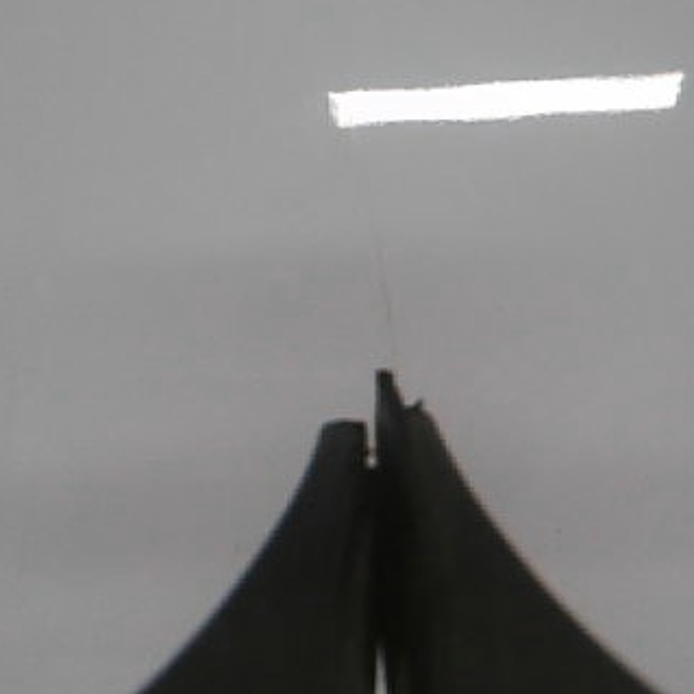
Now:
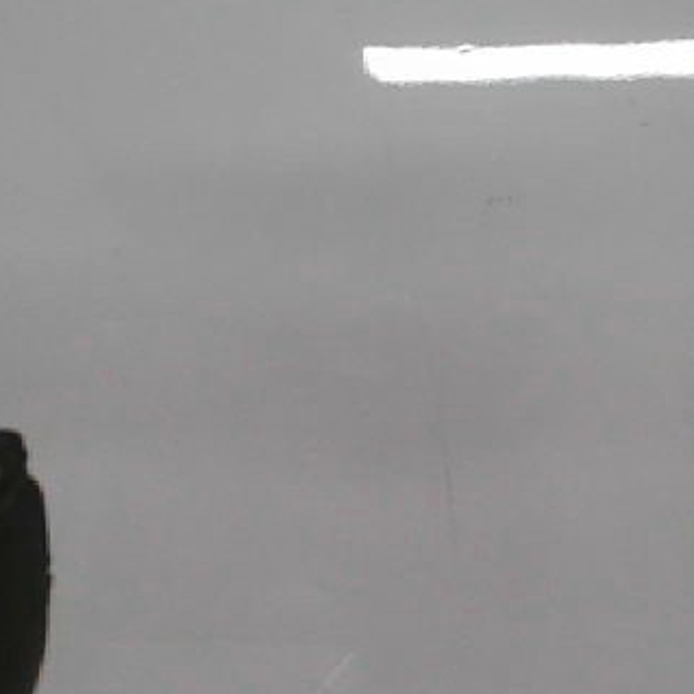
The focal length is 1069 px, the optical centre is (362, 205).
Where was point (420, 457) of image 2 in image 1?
[355, 275]
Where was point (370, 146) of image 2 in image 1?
out of view
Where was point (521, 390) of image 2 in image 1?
[466, 190]
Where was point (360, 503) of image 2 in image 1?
[286, 333]
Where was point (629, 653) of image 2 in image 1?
[602, 494]
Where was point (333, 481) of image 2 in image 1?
[255, 308]
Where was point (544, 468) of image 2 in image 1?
[497, 280]
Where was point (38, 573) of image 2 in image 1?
on the gripper
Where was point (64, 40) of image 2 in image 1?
out of view
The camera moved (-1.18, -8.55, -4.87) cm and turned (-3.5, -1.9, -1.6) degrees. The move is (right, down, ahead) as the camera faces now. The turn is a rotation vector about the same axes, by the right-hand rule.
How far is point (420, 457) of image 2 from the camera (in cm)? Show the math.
Same point in image 1: (355, 275)
Lens distortion: small
With the camera's turn undone = (355, 275) rotated by (3.5, 1.9, 1.6) degrees = (389, 210)
Disparity in y = 210 - 457 = -247 px
Pixels from centre = 210 - 205 = 5 px
Depth = (focal length · move down - pixels from centre · move ahead) / disparity = (1069 · (-8.55) - 5 · (-4.87)) / (-247) = (-9139.95 - (-24.35)) / (-247) = -9115.6 / (-247) = 36.9 cm
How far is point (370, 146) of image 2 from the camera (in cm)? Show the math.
Same point in image 1: out of view, so can't triangulate
Depth ≈ 35.9 cm
